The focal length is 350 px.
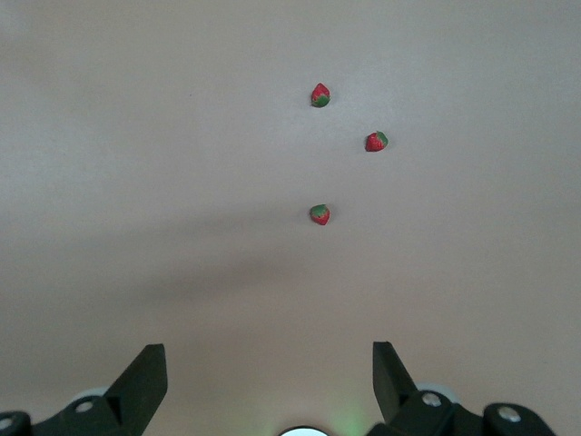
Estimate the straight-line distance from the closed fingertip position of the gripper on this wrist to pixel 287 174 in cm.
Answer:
47.5

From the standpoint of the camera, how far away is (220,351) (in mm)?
686

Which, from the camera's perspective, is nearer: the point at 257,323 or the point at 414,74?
the point at 414,74

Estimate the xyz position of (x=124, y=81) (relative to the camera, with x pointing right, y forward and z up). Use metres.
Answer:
(-0.284, 0.589, 0.233)

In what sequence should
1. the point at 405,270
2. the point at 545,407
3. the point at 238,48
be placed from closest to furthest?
1. the point at 238,48
2. the point at 405,270
3. the point at 545,407

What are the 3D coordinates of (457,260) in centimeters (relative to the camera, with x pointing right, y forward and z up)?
(30.2, 64.3, -7.5)

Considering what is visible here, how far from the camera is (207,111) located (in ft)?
1.962

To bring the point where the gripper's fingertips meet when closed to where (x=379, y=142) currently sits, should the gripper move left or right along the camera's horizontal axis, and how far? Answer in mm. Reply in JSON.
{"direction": "right", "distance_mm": 153}

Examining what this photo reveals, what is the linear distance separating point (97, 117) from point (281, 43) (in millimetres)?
340

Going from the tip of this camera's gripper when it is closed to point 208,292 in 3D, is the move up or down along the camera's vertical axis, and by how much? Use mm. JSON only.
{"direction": "down", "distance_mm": 77}

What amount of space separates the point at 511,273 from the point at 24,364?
96.0cm

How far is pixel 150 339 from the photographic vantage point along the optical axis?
0.681 metres

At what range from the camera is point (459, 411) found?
10.4 centimetres

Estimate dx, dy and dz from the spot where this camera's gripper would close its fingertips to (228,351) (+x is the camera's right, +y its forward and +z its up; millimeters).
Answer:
(-116, 522, -200)

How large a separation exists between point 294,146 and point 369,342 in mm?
398

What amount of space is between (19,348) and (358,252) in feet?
2.255

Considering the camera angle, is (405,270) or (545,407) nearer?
(405,270)

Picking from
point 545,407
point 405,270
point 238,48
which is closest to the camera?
point 238,48

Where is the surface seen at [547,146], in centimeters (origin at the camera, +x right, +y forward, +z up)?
(44.0, 60.0, 12.5)

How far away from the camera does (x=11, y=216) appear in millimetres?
638

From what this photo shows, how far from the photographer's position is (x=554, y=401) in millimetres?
699

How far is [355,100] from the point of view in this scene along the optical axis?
59.1cm

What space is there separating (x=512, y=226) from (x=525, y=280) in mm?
109

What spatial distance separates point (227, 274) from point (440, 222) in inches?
15.78

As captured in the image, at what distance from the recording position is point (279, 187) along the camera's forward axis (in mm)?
623

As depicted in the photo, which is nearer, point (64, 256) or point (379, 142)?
point (379, 142)

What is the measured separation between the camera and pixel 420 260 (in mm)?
644
